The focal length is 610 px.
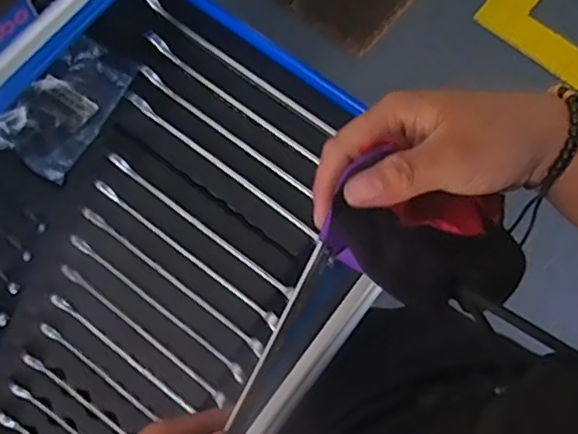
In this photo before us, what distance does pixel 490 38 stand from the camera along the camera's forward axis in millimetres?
1553

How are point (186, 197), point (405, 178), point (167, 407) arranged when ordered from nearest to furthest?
point (405, 178), point (167, 407), point (186, 197)

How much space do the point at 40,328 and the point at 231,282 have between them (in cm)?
17.0

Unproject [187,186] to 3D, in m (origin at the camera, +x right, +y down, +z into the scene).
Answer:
(-0.095, -0.029, 0.573)

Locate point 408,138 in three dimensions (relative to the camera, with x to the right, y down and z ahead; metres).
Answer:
(0.065, -0.043, 0.333)

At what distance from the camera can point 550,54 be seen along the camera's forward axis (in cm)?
153.4

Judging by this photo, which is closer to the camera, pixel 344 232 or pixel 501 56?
pixel 344 232

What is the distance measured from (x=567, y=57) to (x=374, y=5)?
0.51 meters

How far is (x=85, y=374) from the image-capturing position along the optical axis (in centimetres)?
52.5

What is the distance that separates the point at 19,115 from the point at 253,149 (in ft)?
0.72

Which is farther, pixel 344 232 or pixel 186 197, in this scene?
pixel 186 197

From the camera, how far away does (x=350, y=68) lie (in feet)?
5.19

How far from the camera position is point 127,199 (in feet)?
1.86

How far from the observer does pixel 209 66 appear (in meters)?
0.60

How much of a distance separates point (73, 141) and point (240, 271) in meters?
0.20

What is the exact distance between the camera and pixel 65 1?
50.4cm

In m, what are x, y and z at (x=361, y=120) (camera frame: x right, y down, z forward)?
(0.041, -0.054, 0.343)

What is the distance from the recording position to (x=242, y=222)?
567 mm

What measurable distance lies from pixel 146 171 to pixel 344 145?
288 mm

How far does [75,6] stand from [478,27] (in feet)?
4.12

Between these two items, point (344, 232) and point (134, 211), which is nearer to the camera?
point (344, 232)

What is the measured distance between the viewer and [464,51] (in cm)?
156.1

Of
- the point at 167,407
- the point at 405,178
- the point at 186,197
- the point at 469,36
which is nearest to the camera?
the point at 405,178
